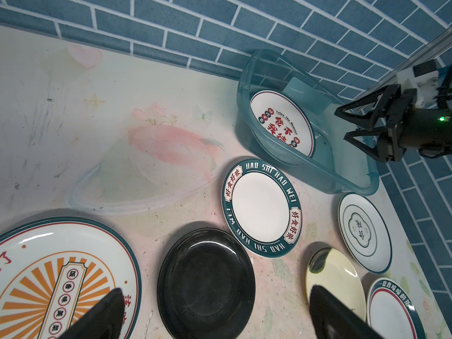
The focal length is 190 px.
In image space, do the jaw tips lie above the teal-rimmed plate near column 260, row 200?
no
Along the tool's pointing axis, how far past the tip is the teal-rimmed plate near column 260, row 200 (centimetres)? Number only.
26.7
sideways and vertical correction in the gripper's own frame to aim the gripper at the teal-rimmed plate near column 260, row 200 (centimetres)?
9.3 to the right / 11.0 down
